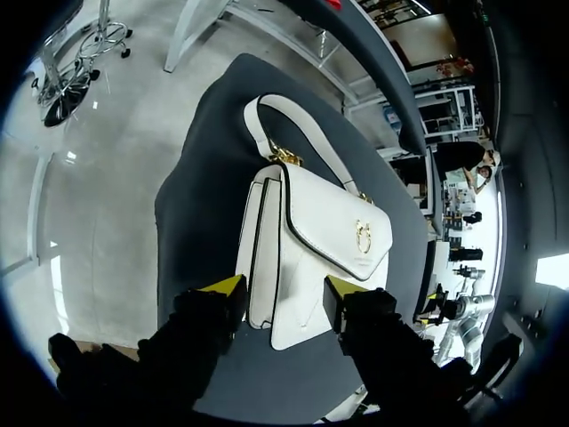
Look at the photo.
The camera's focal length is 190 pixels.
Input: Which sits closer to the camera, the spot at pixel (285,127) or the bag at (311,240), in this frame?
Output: Between the spot at pixel (285,127) and the bag at (311,240), the lens is nearest to the bag at (311,240).
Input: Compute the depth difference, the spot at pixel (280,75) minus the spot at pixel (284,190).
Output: Depth-wise, the spot at pixel (280,75) exceeds the spot at pixel (284,190) by 2.9 in.
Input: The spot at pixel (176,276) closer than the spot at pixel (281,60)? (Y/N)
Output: Y
